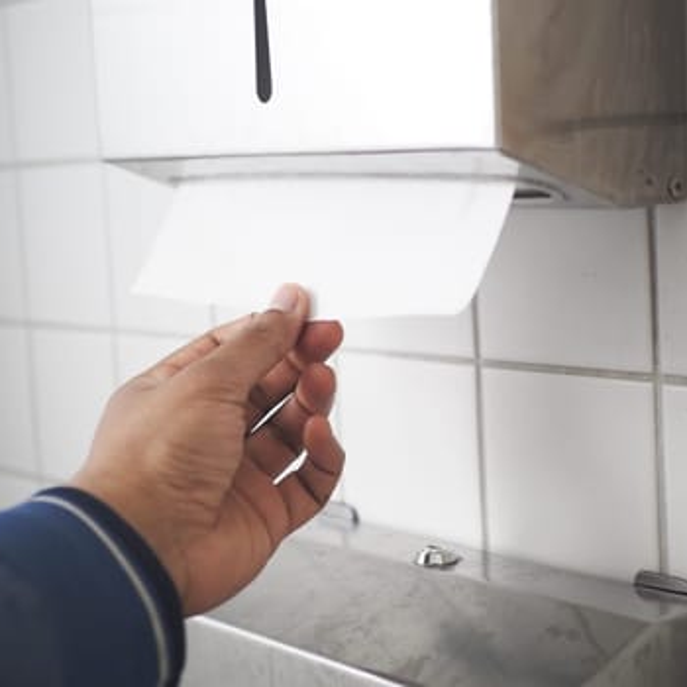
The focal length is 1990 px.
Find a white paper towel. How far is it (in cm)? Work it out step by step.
Pixel: (328, 244)
Edge pixels: (152, 248), (497, 236)
Apparent size = √((497 - 152)² + (248 - 236)²) = 345 px
True size ≈ 20.4 cm
Depth = focal length · true size / apparent size = 1990 · 20.4 / 345 = 117.7 cm
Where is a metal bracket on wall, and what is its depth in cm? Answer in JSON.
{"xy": [666, 583], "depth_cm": 126.4}
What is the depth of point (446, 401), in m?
1.383
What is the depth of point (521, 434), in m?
1.334
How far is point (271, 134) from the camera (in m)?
1.159
